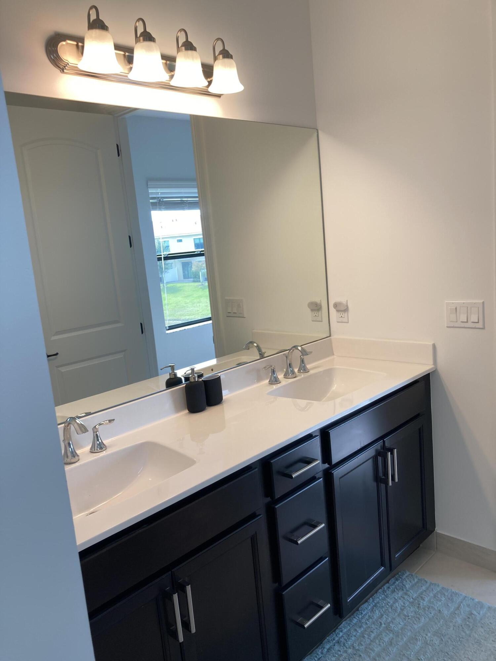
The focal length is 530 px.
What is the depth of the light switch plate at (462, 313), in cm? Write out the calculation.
Opposite edges: (445, 314), (483, 314)
Actual size ~ 16.1 cm
Size in the image = 483 - 445 = 38 px
Depth = focal length * actual size / size in the image = 530 * 16.1 / 38 = 224.6 cm
